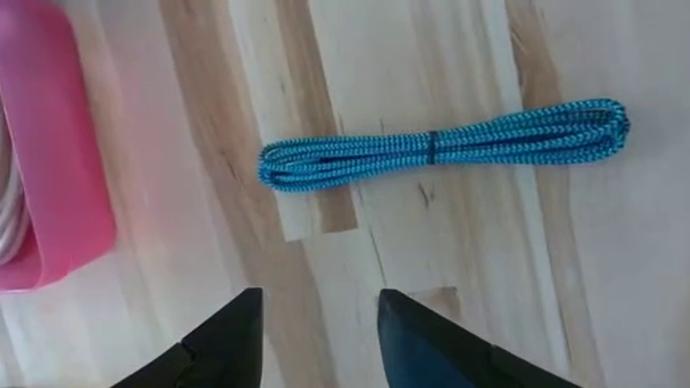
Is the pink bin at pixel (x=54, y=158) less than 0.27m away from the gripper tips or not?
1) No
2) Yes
2) Yes
